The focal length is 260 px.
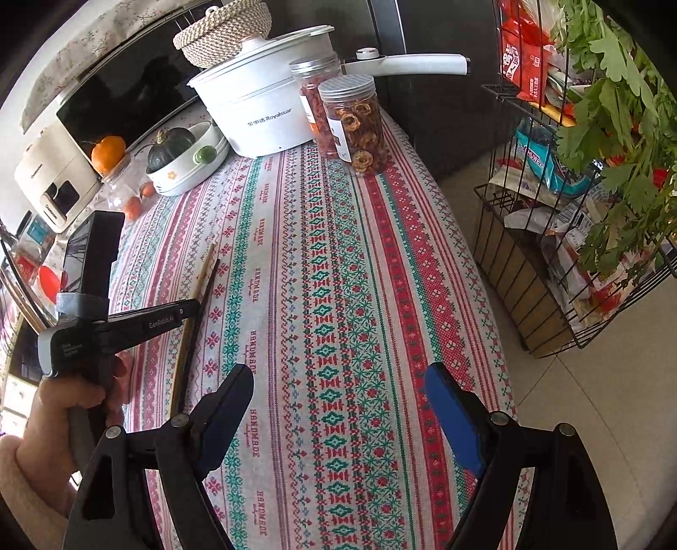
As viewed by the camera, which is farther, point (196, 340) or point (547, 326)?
point (547, 326)

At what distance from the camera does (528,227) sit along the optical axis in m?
0.281

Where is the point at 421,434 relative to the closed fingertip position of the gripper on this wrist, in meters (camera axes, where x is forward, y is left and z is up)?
(0.023, -0.053, -0.055)

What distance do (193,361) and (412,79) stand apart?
57.4cm

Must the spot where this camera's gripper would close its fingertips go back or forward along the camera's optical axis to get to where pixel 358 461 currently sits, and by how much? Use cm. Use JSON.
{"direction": "forward", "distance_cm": 2.4}

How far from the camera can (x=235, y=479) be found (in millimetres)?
164

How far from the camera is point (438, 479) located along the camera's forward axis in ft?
0.436

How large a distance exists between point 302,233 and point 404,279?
120 millimetres

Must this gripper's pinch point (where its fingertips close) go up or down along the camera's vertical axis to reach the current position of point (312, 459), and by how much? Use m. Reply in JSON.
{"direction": "down", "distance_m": 0.081}

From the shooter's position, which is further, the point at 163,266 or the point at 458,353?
the point at 163,266

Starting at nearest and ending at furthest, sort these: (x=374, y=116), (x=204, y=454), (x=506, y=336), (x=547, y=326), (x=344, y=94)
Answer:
1. (x=204, y=454)
2. (x=344, y=94)
3. (x=374, y=116)
4. (x=547, y=326)
5. (x=506, y=336)

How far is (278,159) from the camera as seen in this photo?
34.8cm

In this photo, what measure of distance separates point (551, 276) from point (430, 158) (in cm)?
43.3

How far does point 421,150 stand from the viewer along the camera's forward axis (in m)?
0.522

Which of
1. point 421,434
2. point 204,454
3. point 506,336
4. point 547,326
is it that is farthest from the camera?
point 506,336

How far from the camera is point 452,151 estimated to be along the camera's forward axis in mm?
577

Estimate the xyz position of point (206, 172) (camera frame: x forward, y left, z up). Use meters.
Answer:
(0.362, 0.226, 0.212)

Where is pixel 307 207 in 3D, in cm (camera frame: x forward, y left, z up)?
(28.3, 3.7, 10.2)

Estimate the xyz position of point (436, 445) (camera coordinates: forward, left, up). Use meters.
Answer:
(0.145, -0.064, -0.098)

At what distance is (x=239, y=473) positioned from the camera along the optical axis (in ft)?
0.546

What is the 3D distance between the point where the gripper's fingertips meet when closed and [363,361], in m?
0.064

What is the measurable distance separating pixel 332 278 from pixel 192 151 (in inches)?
12.87

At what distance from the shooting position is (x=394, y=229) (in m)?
0.239

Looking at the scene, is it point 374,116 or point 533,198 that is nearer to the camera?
point 374,116

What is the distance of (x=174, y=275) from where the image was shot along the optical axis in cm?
29.0

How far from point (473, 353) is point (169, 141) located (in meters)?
0.513

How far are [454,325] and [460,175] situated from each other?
65.7cm
